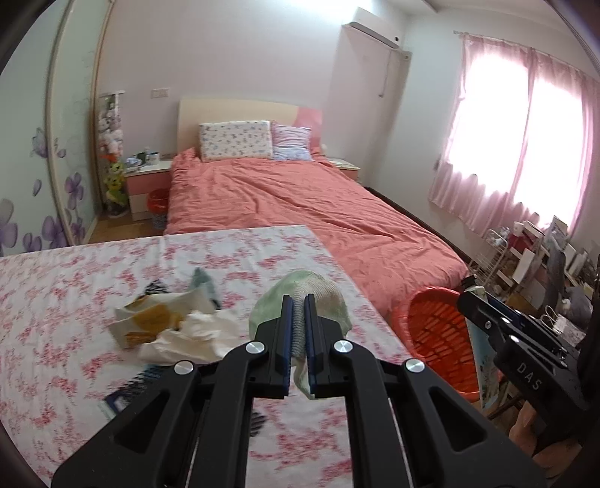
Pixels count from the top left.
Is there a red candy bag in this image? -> No.
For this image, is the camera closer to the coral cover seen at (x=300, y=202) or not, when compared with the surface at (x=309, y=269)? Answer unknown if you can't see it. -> No.
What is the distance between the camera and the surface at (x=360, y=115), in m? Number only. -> 2.61
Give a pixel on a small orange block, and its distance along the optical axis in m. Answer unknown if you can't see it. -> unknown
